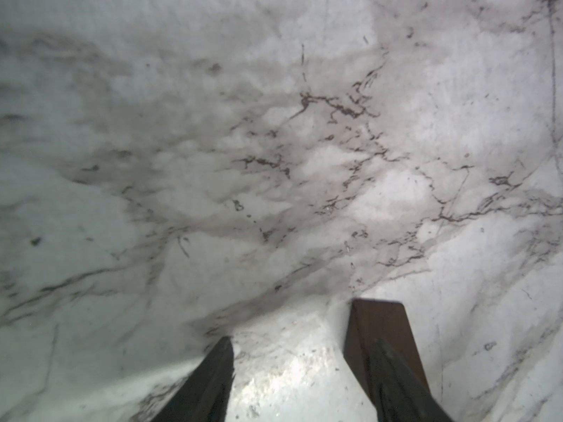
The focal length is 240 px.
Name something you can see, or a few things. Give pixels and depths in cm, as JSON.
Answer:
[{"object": "brown block", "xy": [380, 325], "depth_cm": 10.4}]

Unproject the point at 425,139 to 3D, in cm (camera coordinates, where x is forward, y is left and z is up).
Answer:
(11.0, -7.0, 3.2)

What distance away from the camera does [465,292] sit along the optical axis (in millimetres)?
123

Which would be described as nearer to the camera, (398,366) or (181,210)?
(398,366)

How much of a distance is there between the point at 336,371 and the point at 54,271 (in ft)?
0.395

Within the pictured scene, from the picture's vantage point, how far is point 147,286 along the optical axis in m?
0.094

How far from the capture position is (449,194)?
0.115 meters

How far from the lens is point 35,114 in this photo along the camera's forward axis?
0.083m

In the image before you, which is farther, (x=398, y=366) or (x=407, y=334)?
(x=407, y=334)

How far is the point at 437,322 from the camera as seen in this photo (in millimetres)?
121

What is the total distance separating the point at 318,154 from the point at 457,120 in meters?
0.075

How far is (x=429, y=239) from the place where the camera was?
115mm

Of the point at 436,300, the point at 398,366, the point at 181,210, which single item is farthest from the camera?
the point at 436,300

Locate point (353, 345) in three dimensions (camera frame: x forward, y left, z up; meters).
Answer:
(0.105, -0.033, -0.058)

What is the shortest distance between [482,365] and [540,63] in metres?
0.165

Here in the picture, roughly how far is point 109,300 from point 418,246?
0.444 ft

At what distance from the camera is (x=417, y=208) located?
4.42 inches

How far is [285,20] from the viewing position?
0.308 ft
